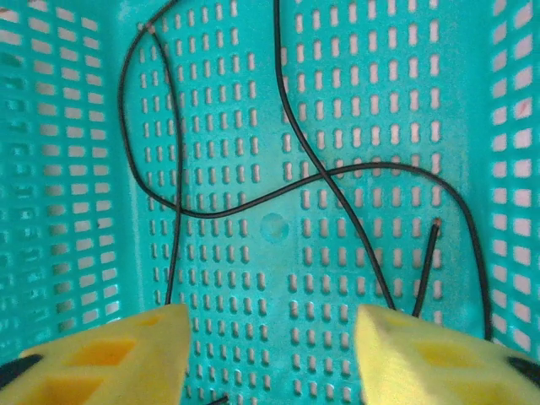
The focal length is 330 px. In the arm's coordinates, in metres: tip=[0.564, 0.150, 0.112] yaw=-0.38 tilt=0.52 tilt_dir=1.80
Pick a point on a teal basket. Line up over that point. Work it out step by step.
Teal basket: at (426, 83)
Where the gripper would land: (322, 259)
Gap right in the image ≈ 0.047 m
Gap up in the image ≈ 0.085 m
Image right, in the arm's axes = (cos(yaw), sin(yaw)) = (cos(-0.38), sin(-0.38)) = (0.929, -0.371)
Image up, in the arm's axes = (-sin(yaw), cos(yaw)) = (0.371, 0.929)
Move = gap right × image right + gap up × image up = 0.047 × (0.929, -0.371) + 0.085 × (0.371, 0.929) = (0.075, 0.062) m
New position = tip + move = (0.564, 0.150) + (0.075, 0.062) = (0.639, 0.212) m
Length of the move = √(0.075² + 0.062²) = 0.097 m
Lined up before moving (within 0.02 m)? 0.097 ≥ 0.02, so no
